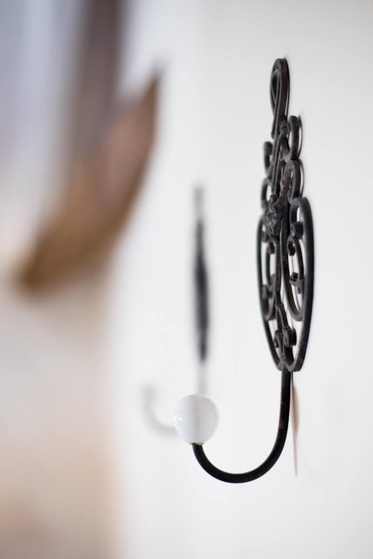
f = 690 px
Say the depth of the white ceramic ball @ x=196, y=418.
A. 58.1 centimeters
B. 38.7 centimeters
B
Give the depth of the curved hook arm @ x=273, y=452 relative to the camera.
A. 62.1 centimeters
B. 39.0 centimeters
B
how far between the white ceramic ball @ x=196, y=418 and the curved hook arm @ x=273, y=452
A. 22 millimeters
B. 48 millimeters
B
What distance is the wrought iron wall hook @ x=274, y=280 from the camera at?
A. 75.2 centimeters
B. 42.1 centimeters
B
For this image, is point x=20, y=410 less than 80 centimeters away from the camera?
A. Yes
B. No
A
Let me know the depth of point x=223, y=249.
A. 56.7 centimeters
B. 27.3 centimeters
A
